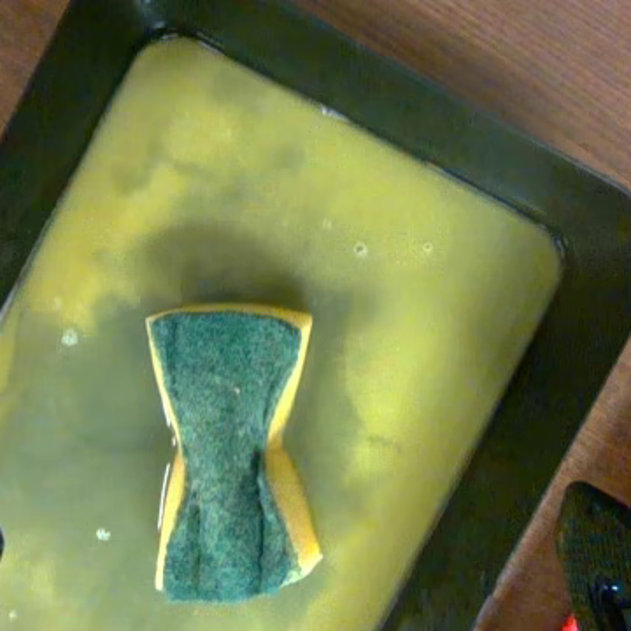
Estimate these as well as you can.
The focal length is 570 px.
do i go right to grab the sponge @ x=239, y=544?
no
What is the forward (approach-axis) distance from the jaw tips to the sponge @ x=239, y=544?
Estimated 5.9cm.
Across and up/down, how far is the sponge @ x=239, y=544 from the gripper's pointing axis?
It's 1.3cm to the left and 7.2cm down in the gripper's frame.
